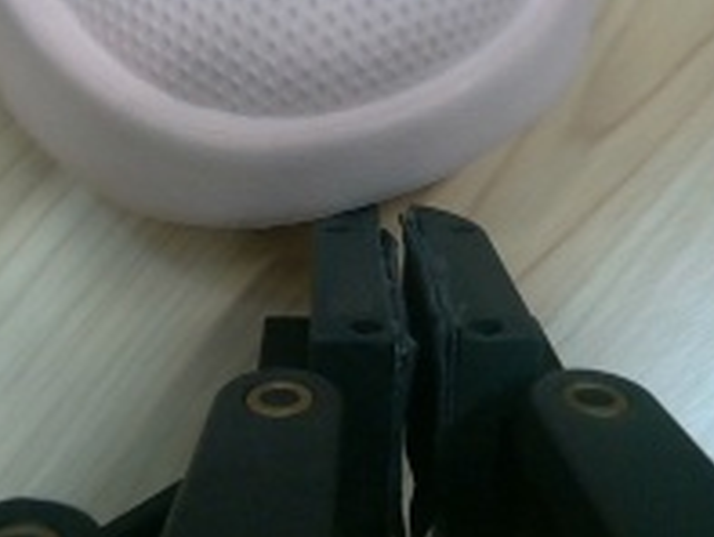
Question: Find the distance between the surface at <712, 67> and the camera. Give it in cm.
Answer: 13.1

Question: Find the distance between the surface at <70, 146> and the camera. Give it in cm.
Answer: 8.6

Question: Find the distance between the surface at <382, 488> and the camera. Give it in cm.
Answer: 7.8

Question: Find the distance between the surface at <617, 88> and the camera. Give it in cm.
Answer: 12.9

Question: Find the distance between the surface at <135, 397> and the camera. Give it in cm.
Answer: 11.2

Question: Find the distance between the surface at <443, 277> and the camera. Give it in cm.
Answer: 8.7

